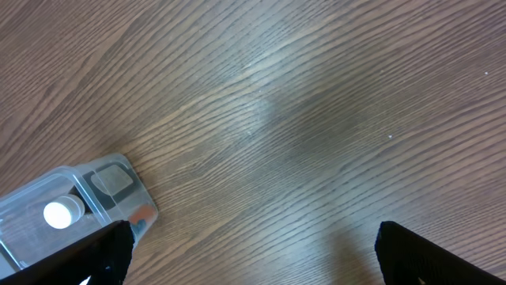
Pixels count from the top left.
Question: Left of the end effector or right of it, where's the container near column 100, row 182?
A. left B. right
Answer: A

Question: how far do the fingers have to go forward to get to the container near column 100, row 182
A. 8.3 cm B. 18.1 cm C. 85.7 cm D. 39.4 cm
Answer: B

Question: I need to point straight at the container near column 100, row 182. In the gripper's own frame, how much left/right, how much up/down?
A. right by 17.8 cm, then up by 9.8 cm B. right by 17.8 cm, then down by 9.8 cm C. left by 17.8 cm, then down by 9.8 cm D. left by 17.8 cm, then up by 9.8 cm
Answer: C

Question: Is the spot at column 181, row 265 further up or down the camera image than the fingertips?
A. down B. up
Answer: A

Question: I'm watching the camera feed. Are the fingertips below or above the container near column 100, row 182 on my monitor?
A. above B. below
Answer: B

